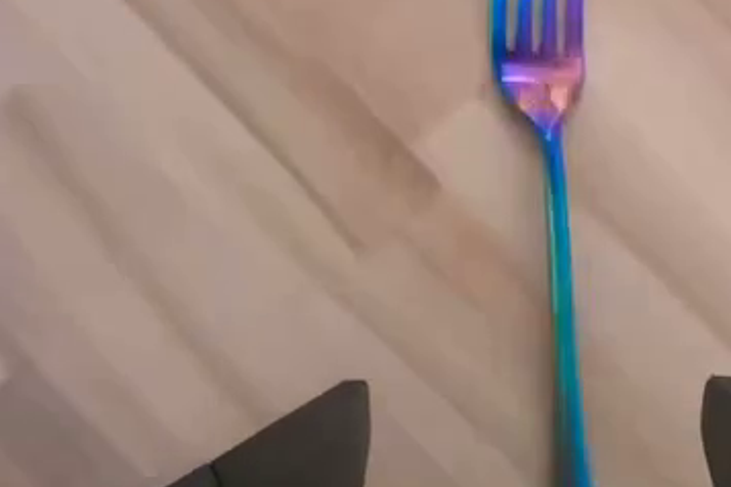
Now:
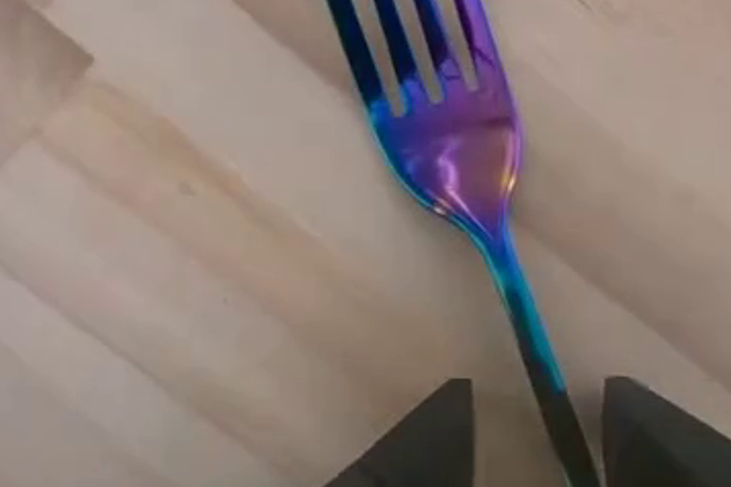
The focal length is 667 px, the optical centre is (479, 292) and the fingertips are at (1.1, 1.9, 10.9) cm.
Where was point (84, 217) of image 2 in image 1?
[426, 294]
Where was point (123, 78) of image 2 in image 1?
[461, 202]
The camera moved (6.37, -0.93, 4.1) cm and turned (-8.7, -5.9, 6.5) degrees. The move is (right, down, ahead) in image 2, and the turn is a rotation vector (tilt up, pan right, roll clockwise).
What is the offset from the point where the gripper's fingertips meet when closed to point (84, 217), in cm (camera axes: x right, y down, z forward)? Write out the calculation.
Same point in image 1: (426, 294)
Lens distortion: small
Corrected for the turn = (426, 294) rotated by (8.7, 5.9, -6.5) degrees = (489, 194)
Disparity in x = 489 − 84 = 405 px
Pixels from centre = 489 − 479 = 10 px
Depth = (focal length × move right − pixels from centre × move ahead) / disparity = (667 × 6.37 − 10 × 4.1) / 405 = (4248.79 − 41) / 405 = 4207.79 / 405 = 10.4 cm
Right of the camera = (x − centre x) × depth / focal length = (84 − 479) × 10.4 / 667 = -6.2 cm
Down from the camera = (y − centre y) × depth / focal length = (217 − 292) × 10.4 / 667 = -1.2 cm
Offset = (right, down, depth) − fingertips = (-6.2, -1.2, 10.4) − (1.1, 1.9, 10.9) = (-7.3, -3.1, -0.5) cm
Between the fingers? no
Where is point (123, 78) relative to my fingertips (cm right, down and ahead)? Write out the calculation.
Same point in image 1: (461, 202)
Lens distortion: small
Corrected for the turn = (461, 202) rotated by (8.7, 5.9, -6.5) degrees = (514, 95)
Disparity in x = 514 − 123 = 391 px
Pixels from centre = 514 − 479 = 35 px
Depth = (focal length × move right − pixels from centre × move ahead) / disparity = (667 × 6.37 − 35 × 4.1) / 391 = (4248.79 − 143.5) / 391 = 4105.29 / 391 = 10.5 cm
Right of the camera = (x − centre x) × depth / focal length = (123 − 479) × 10.5 / 667 = -5.6 cm
Down from the camera = (y − centre y) × depth / focal length = (78 − 292) × 10.5 / 667 = -3.4 cm
Offset = (right, down, depth) − fingertips = (-5.6, -3.4, 10.5) − (1.1, 1.9, 10.9) = (-6.7, -5.3, -0.4) cm
Between the fingers? no
